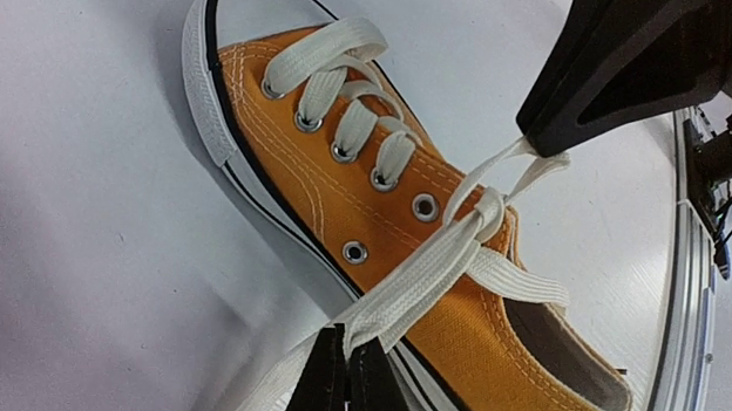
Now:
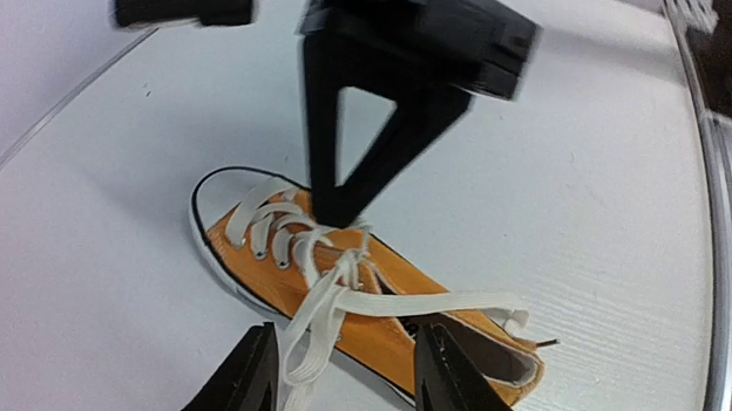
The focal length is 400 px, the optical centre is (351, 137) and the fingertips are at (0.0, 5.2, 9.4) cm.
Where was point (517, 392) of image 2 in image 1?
out of view
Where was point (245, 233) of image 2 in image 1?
[302, 82]
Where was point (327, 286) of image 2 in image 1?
[465, 238]
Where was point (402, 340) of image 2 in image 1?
[501, 331]
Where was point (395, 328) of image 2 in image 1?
[498, 312]
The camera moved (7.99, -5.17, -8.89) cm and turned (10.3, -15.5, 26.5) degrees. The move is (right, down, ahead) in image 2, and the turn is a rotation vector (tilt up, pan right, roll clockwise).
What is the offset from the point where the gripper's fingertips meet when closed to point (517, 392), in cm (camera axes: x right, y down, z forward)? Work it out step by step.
Match in image 1: out of view, so can't triangulate
Estimated depth ~ 13.9 cm
Right of the camera ~ 7.2 cm
Down from the camera ~ 11.1 cm
Offset = (right, down, depth) - fingertips = (7.2, 11.1, 13.9) - (0.0, 5.2, 9.4) = (7.2, 5.9, 4.5) cm
Between the fingers? no
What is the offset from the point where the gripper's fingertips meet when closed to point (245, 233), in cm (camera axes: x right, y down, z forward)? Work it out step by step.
Match in image 1: (302, 82)
Lens distortion: small
Without the rotation = (302, 82) rotated by (-10.3, 15.5, -26.5) degrees = (404, 155)
Shift in x = 404 - 245 = 159 px
Pixels from centre = 404 - 351 = 53 px
Depth = (focal length * move right - pixels from centre * move ahead) / shift = (400 * 7.99 - 53 * (-8.89)) / 159 = (3196 - (-471.17)) / 159 = 3667.17 / 159 = 23.1 cm
Right of the camera ~ -6.4 cm
Down from the camera ~ 5.8 cm
Offset = (right, down, depth) - fingertips = (-6.4, 5.8, 23.1) - (0.0, 5.2, 9.4) = (-6.4, 0.6, 13.7) cm
Between the fingers? no
